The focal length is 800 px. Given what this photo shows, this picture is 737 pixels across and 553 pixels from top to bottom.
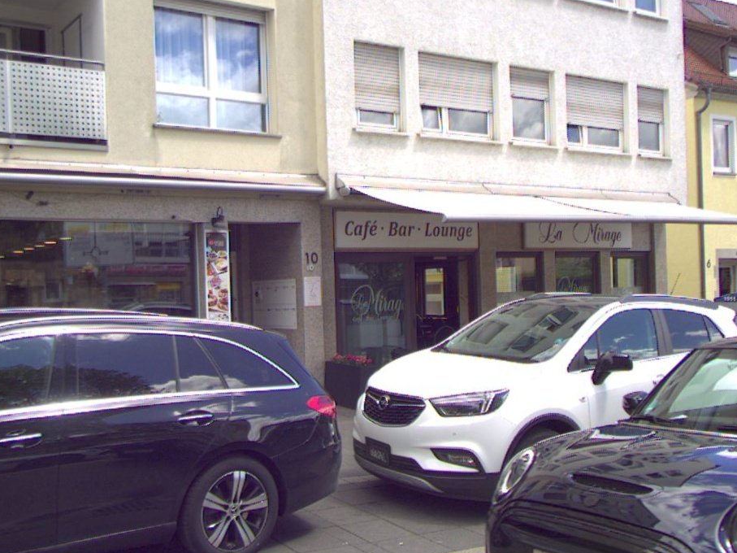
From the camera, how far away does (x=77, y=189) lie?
982 cm

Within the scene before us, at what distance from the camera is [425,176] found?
1297cm

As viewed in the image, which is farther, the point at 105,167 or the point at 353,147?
the point at 353,147

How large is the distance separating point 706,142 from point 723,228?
2.48 meters

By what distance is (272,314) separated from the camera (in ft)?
40.9

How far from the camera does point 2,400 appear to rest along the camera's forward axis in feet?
16.8

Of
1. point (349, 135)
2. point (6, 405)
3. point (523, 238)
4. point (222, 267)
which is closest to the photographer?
point (6, 405)

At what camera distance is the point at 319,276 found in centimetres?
1232

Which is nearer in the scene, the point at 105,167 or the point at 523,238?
the point at 105,167

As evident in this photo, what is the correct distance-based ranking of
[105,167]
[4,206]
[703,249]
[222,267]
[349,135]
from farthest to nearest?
[703,249] > [349,135] > [222,267] > [105,167] > [4,206]

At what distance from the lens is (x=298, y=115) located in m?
12.0

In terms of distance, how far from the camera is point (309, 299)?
1198 centimetres

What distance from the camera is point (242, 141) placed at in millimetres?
11341

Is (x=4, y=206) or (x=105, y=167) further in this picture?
(x=105, y=167)

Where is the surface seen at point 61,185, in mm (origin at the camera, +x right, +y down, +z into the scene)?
(-3851, -1094, 9700)

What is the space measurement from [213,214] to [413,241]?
385cm

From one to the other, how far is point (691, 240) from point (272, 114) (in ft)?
52.6

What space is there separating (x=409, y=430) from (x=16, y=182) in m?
6.10

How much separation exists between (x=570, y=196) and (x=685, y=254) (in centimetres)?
1161

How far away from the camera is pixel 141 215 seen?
34.9ft

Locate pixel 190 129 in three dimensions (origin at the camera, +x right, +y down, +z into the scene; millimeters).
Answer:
(-2454, -1940, 10830)

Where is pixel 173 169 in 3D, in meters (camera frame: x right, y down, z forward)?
(-2.62, -1.38, 10.54)

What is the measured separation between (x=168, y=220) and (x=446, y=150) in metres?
4.78
